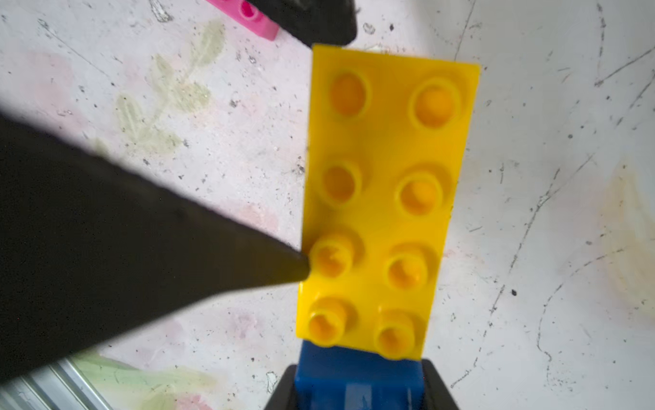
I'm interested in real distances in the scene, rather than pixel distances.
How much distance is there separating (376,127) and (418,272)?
0.031 meters

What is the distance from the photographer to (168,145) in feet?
0.653

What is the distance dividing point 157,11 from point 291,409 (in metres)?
0.190

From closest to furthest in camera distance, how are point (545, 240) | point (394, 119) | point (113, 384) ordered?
point (394, 119) → point (545, 240) → point (113, 384)

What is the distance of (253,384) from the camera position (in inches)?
9.74

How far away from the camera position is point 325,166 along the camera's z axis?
0.066m

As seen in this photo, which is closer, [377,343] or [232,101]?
[377,343]

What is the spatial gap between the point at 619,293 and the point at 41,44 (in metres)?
0.362

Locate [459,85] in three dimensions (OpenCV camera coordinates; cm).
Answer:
(2.5, -2.1, 5.8)

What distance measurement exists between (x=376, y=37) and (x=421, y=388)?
148mm

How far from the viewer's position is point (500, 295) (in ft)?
0.641

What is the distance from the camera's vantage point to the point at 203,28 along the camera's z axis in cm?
17.5

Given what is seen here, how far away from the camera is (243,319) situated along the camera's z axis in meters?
0.230

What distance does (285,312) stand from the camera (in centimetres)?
22.3

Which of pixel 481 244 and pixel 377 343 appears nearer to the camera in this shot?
pixel 377 343

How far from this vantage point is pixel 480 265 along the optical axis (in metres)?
0.191

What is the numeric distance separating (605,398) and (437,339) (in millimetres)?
121

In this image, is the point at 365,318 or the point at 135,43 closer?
the point at 365,318

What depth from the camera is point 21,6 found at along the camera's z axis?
0.615 ft

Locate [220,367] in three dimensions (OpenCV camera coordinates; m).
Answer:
(-0.077, 0.110, 0.246)

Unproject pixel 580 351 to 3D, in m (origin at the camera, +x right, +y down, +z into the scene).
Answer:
(0.165, 0.089, 0.199)

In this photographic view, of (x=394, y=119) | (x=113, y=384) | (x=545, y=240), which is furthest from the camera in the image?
(x=113, y=384)

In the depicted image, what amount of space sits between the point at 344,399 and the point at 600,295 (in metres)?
0.193
